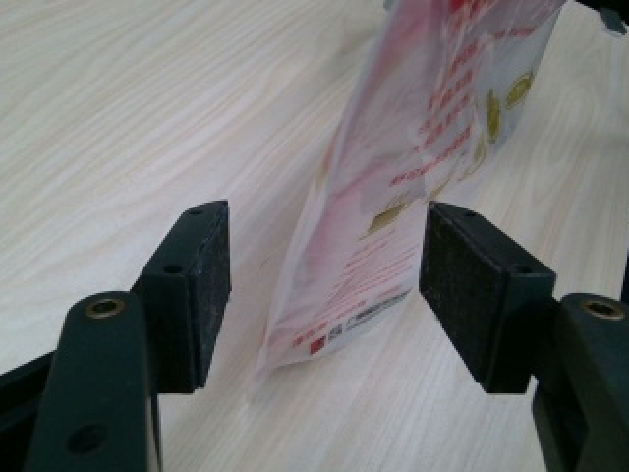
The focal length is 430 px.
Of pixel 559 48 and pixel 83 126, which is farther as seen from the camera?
pixel 559 48

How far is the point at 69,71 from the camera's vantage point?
0.875 feet

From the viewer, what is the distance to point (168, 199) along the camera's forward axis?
0.756ft

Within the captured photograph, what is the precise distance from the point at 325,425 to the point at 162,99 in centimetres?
21.6

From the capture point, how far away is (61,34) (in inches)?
11.19

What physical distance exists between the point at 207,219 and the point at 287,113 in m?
0.205

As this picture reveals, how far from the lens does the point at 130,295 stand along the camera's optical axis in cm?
7.4

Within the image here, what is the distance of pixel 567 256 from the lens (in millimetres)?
271

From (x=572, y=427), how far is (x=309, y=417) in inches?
5.26

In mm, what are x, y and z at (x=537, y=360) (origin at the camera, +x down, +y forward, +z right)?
(24, 83, 42)

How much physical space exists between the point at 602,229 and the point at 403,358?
18.1 cm

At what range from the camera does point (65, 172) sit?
22.6 cm

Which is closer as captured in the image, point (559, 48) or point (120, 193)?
point (120, 193)

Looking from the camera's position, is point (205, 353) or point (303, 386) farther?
point (303, 386)

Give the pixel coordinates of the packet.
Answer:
[431, 126]

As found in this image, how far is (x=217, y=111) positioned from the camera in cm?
27.5

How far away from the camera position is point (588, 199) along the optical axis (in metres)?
0.305

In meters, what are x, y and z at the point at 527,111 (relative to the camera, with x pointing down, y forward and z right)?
(-0.101, 0.349, 0.172)
